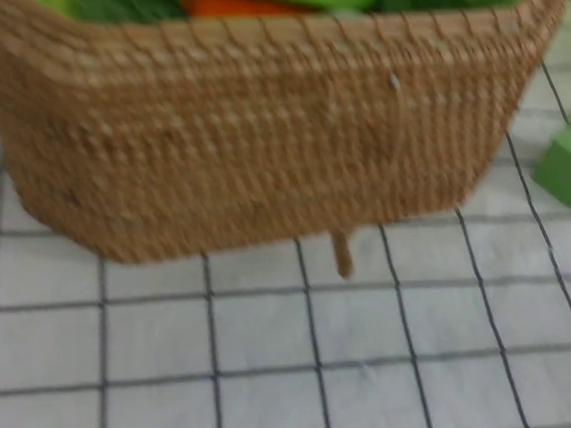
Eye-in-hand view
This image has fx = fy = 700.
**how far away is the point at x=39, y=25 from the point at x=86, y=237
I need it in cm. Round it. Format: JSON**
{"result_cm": 12}

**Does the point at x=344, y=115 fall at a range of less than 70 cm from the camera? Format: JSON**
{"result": true}

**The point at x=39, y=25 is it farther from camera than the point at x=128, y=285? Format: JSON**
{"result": false}

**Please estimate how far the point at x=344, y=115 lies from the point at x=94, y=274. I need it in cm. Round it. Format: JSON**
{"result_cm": 15}

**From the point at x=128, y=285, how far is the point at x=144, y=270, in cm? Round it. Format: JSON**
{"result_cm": 1}

